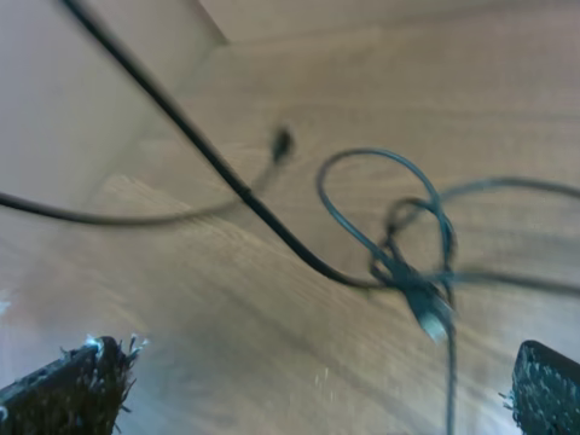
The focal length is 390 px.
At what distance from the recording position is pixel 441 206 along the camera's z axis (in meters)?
0.353

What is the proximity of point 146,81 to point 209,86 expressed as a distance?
15.7cm

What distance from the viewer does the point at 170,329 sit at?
0.477 metres

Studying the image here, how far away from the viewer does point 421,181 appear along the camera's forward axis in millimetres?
382

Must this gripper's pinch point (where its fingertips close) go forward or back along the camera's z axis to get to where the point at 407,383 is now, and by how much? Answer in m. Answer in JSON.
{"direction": "forward", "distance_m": 0.192}

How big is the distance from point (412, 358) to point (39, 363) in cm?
56.4

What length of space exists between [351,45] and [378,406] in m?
0.519

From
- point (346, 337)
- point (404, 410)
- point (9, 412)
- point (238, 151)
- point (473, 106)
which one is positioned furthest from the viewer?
point (238, 151)

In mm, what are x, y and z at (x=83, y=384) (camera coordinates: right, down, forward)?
(-41, 33, 82)

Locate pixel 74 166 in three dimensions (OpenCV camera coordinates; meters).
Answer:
(-0.435, -0.105, 0.833)

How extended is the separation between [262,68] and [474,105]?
452mm

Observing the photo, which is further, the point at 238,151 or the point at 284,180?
the point at 238,151

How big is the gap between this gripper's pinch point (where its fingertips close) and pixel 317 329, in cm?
27.4

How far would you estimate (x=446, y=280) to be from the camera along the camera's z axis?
1.022 ft

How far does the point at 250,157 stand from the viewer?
1.932 feet

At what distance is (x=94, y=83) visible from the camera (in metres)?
0.827

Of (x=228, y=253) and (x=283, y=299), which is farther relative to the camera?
(x=228, y=253)

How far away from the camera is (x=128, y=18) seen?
2.752 ft

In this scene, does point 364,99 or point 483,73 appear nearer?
point 483,73

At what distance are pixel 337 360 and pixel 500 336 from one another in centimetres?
13.2

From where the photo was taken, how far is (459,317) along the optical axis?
29.0 centimetres

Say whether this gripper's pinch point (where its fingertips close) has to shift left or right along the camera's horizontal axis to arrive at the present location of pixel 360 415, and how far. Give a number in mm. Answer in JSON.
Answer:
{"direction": "right", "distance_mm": 46}

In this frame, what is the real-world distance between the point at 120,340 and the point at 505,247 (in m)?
0.468

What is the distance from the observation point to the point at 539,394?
0.080 metres

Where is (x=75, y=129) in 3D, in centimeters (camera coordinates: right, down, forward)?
(-42.7, -17.6, 82.2)

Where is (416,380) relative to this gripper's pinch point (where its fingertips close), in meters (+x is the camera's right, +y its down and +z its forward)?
(0.086, 0.087, 0.190)

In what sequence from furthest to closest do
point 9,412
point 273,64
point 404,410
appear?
point 273,64 > point 404,410 > point 9,412
